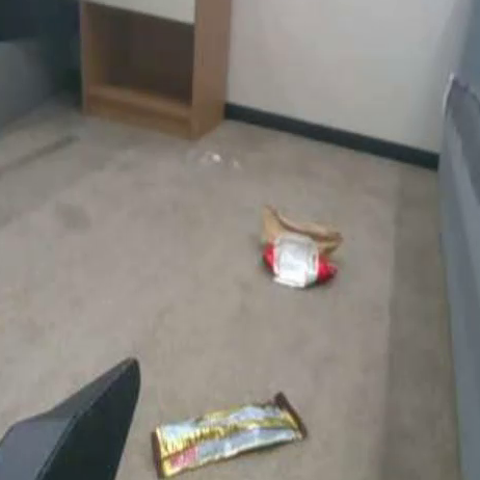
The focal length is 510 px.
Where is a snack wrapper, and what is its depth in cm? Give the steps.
Location: (185, 446)
Edges: (153, 455), (296, 413)
Size in the image = √((296 − 153)² + (455 − 413)²) = 149 px
Physical size ≈ 20.5 cm
Depth = focal length × physical size ÷ size in the image = 510 × 20.5 ÷ 149 = 70.2 cm
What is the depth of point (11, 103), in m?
1.513
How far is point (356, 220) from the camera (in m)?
1.390
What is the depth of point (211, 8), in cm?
166.9
